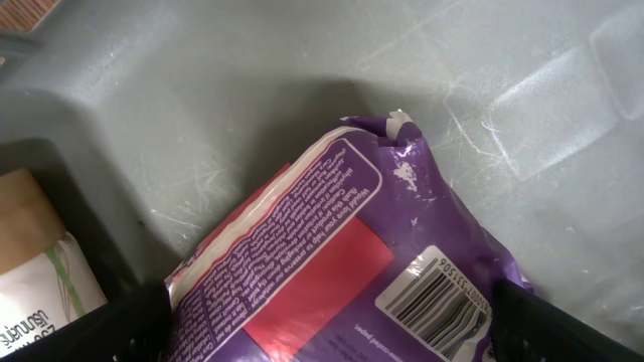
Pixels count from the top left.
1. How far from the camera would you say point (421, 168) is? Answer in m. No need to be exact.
0.07 m, roughly.
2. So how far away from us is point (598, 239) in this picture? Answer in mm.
It's 123 mm away.
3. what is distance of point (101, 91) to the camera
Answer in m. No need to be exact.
Roughly 0.11 m.
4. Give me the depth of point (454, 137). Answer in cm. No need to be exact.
Approximately 11 cm.
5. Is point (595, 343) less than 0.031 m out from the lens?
no
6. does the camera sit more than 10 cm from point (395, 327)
no
